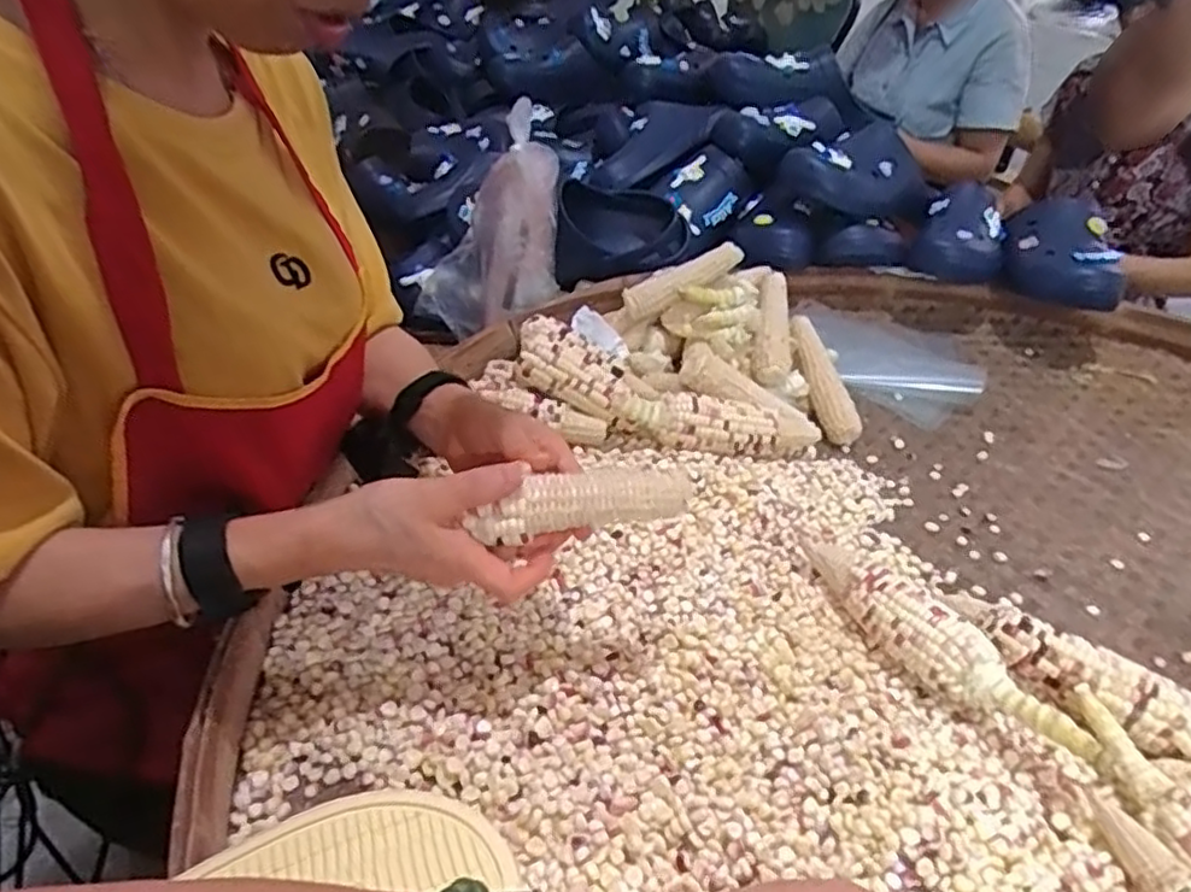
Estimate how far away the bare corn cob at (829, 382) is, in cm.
85.9
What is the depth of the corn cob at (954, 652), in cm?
54.4
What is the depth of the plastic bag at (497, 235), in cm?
89.7
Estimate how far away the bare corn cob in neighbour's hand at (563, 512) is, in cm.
45.8
